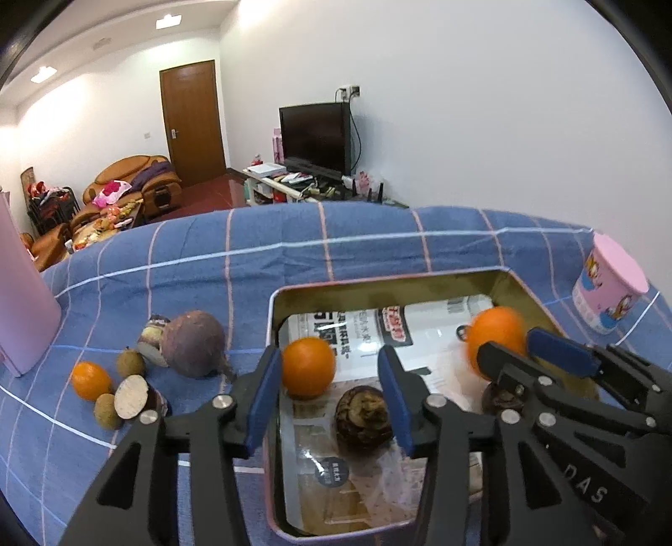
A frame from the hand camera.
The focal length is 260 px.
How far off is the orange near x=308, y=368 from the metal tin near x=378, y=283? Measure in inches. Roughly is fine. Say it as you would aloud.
Three inches
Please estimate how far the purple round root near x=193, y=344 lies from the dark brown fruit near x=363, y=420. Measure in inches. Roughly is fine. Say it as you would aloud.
Four inches
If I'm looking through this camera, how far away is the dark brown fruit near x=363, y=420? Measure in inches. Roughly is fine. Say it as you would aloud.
Five inches
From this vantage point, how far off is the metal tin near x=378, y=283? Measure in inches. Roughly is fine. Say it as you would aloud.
Seven inches
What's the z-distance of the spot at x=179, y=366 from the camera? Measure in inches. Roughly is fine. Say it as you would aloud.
Six inches
